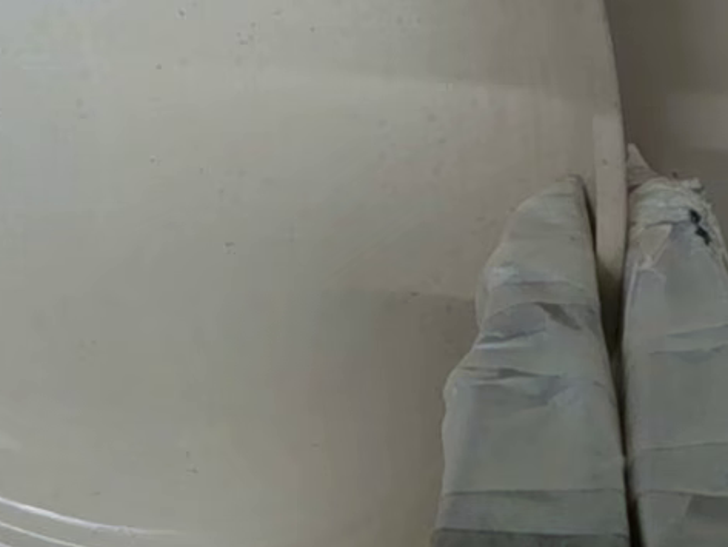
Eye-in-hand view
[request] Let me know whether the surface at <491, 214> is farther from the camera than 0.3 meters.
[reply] No
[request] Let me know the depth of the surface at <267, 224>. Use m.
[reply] 0.174 meters
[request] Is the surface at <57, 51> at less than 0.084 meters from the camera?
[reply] No
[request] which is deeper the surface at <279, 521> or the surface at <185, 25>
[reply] The surface at <279, 521>
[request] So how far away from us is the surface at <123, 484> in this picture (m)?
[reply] 0.200 meters
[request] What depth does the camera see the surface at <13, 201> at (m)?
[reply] 0.190 meters
